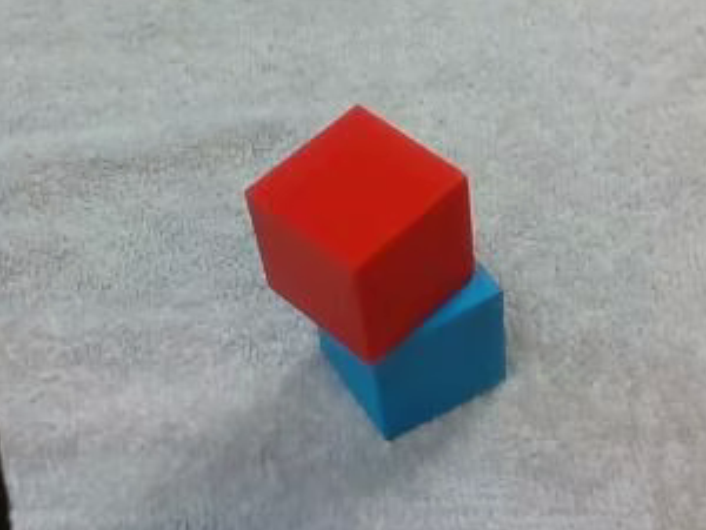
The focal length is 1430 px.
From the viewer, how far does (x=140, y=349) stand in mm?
403

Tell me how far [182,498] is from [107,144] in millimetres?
135

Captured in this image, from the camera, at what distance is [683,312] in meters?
0.399

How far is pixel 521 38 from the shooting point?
18.90 inches

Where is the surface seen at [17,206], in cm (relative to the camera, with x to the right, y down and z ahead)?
(-10.3, -1.8, 44.3)

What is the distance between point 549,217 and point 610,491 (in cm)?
9.4

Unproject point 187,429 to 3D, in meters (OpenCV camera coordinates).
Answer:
(-0.044, 0.044, 0.385)

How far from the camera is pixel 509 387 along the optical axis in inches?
15.20

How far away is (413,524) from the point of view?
0.361 m

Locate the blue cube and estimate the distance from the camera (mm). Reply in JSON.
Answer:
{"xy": [417, 361], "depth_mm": 359}

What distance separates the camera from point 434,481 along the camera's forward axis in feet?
1.210

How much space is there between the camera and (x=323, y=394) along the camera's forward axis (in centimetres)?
38.8

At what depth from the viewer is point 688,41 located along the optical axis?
0.473 metres

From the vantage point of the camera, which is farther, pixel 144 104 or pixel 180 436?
pixel 144 104

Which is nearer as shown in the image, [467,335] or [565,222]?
[467,335]

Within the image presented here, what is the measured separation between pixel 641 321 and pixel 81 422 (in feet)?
0.509

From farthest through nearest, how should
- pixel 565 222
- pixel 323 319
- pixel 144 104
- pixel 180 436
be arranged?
pixel 144 104, pixel 565 222, pixel 180 436, pixel 323 319

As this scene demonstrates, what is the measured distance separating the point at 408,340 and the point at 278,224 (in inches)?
1.72
